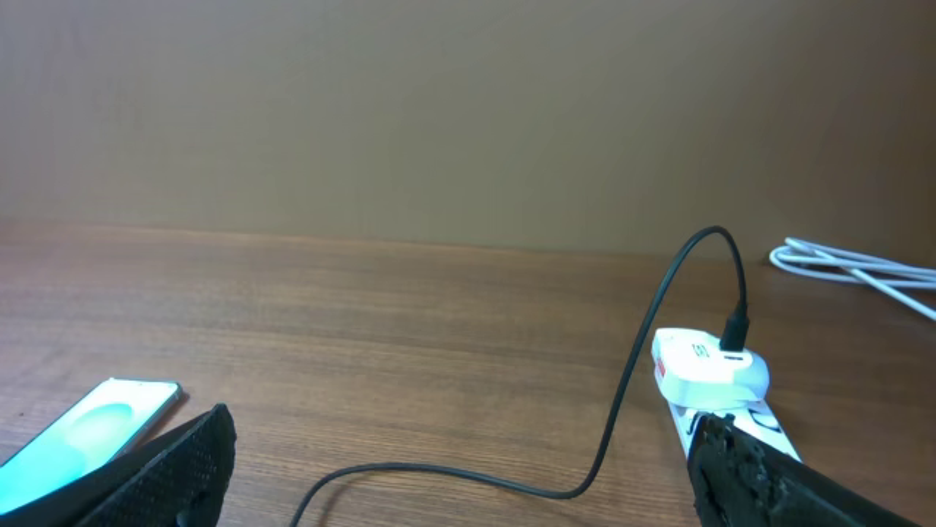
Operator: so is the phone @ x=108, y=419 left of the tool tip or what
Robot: Yes
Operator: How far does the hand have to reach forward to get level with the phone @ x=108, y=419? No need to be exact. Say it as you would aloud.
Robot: Nineteen centimetres
